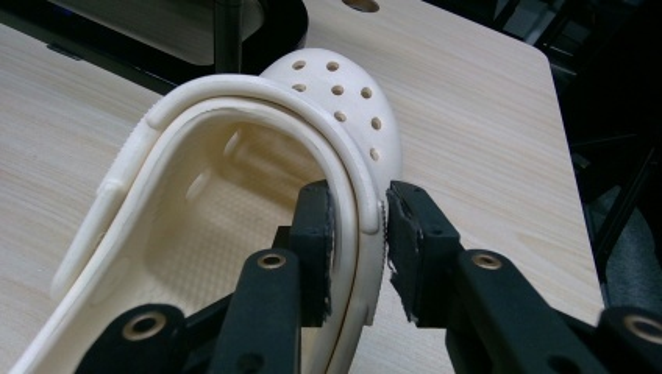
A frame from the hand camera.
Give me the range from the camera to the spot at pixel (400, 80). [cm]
32.1 centimeters.
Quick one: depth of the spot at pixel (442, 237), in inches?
3.0 inches.
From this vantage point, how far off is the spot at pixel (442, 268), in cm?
7.7 centimeters.
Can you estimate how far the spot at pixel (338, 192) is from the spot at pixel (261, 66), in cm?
19.6 centimeters.
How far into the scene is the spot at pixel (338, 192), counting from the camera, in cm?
10.0 centimeters.
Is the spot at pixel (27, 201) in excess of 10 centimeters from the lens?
Yep.
